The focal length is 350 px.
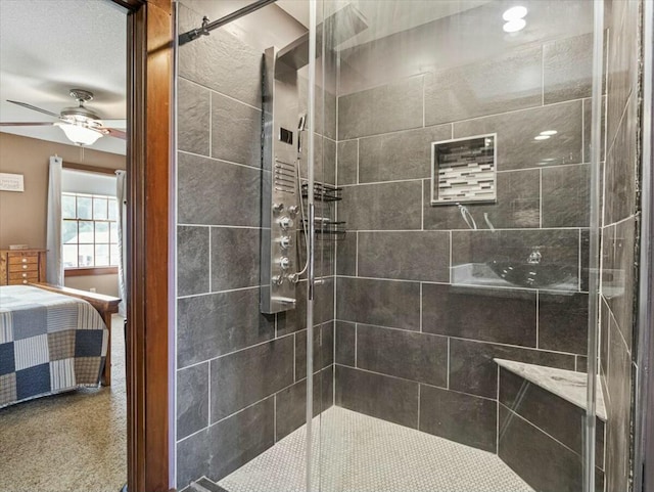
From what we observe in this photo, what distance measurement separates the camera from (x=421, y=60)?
2.15 metres

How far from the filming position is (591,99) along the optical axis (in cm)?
165

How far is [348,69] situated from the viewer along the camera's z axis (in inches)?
88.6

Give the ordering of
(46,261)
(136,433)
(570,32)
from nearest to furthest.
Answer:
(136,433) < (570,32) < (46,261)

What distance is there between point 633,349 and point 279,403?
1.77 m

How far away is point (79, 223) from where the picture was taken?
540cm

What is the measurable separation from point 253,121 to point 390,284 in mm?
1294

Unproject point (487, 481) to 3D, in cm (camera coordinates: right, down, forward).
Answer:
(78, 114, 171)

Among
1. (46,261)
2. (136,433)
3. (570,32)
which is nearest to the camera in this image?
(136,433)

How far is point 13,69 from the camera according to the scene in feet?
8.86

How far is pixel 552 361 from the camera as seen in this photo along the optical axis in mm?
1790

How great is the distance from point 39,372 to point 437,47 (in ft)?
11.7

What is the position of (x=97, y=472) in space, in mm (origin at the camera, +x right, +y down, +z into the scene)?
(-1190, 1171, 1822)

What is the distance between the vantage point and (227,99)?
5.52ft

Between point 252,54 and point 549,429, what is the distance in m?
2.32

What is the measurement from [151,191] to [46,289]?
3.03 metres

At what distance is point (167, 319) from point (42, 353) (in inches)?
76.0

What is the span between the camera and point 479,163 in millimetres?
2020

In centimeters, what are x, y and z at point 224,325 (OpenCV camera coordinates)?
(-49, 38, 168)

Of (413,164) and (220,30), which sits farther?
(413,164)

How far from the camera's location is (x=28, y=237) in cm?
472

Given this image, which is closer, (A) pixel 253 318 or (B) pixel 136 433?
(B) pixel 136 433
